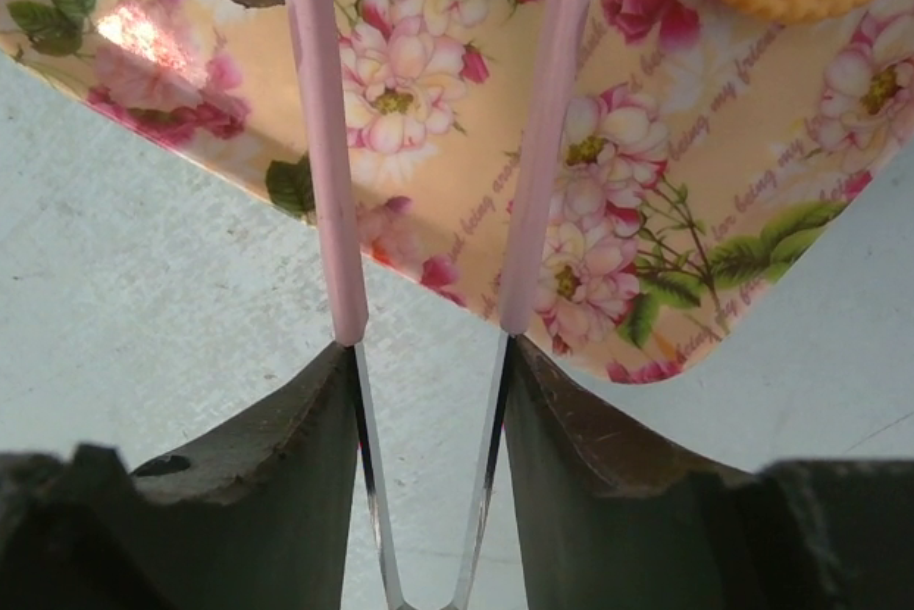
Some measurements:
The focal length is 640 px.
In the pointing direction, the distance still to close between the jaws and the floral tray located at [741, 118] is 0.045 meters.
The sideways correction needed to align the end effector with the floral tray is 0.076 meters to the right.
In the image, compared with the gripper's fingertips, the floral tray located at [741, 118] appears higher.
